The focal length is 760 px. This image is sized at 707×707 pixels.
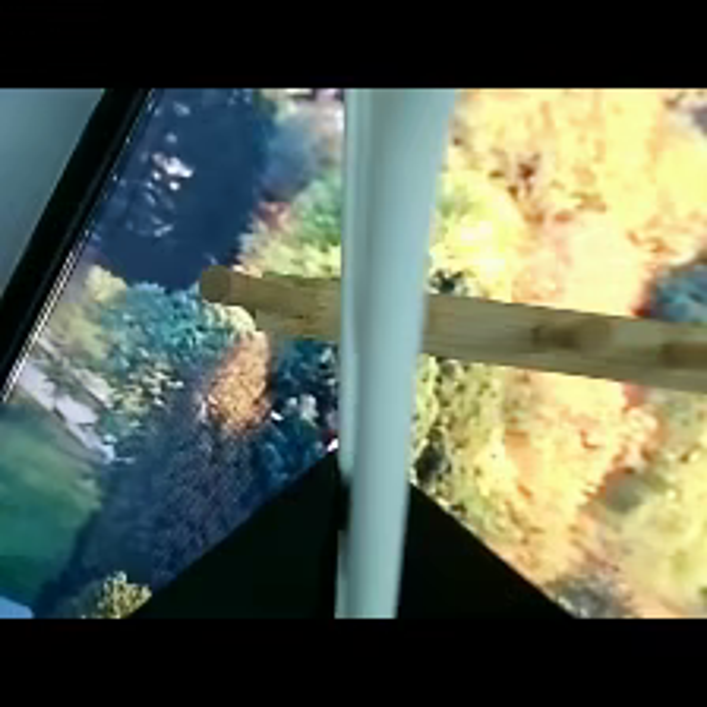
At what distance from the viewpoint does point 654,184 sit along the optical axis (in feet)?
0.796

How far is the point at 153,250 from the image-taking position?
0.913ft

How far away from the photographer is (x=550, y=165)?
9.82 inches

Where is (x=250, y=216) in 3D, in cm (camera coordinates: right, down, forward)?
(-2.8, -5.3, 27.0)

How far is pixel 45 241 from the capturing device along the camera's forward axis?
288 millimetres

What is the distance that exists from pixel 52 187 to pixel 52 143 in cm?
1.7

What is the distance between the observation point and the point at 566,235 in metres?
0.248

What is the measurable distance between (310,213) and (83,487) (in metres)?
0.132

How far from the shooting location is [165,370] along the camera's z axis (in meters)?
0.276

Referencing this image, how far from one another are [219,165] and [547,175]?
0.375 feet

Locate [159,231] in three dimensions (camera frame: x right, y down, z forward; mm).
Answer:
(-62, -49, 278)

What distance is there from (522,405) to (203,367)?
11.2 cm

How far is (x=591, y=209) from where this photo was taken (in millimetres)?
247

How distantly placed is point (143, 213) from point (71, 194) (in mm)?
31

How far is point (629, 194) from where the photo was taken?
0.801 ft

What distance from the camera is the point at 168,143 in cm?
27.8

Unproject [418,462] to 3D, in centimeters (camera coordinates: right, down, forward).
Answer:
(3.0, 3.3, 25.8)

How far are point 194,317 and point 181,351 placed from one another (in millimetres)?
13
